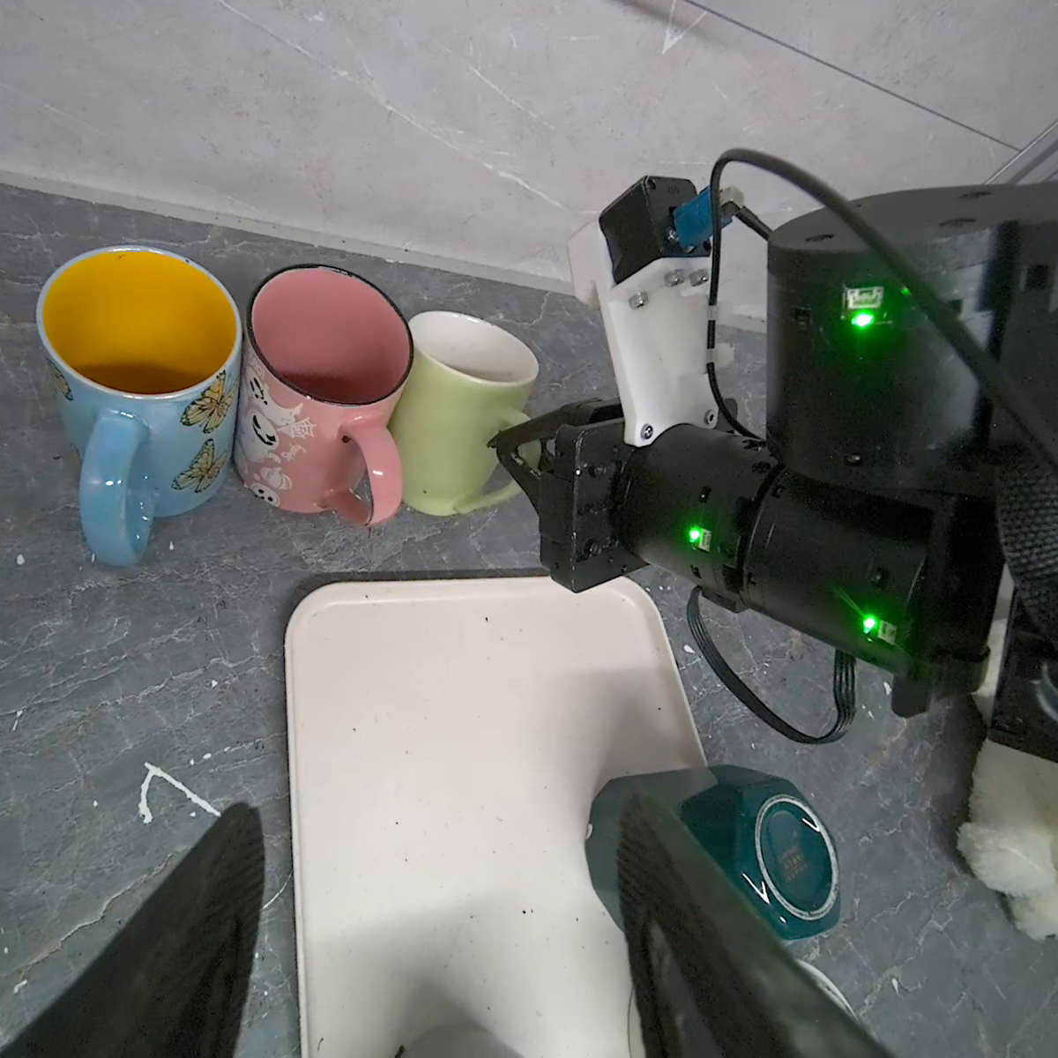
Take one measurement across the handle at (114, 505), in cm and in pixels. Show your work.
Actual size ≈ 7.1 cm
Edge pixels: (114, 411), (114, 565)
Apparent size = 565 − 411 = 154 px
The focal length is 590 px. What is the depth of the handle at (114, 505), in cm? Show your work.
Depth = focal length × actual size ÷ apparent size = 590 × 7.1 ÷ 154 = 27.2 cm
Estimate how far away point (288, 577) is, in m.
0.361
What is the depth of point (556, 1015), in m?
0.307
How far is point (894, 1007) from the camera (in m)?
0.377
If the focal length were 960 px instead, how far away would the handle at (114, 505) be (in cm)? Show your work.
Depth = focal length × actual size ÷ apparent size = 960 × 7.1 ÷ 154 = 44.3 cm
